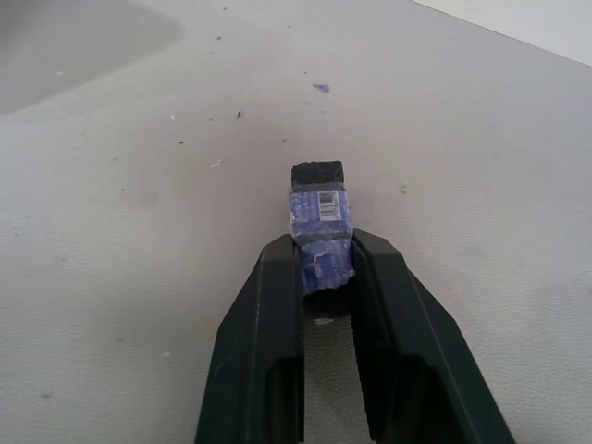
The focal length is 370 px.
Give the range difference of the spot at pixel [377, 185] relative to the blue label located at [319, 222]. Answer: The distance from the camera to the spot at pixel [377, 185] minus the distance to the blue label located at [319, 222] comes out to 3.0 cm.
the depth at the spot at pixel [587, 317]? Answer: The distance between the lens and the spot at pixel [587, 317] is 9.6 cm.
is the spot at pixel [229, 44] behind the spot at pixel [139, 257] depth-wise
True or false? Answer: true
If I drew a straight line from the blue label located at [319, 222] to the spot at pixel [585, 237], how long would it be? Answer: The distance from the blue label located at [319, 222] to the spot at pixel [585, 237] is 8.5 cm.
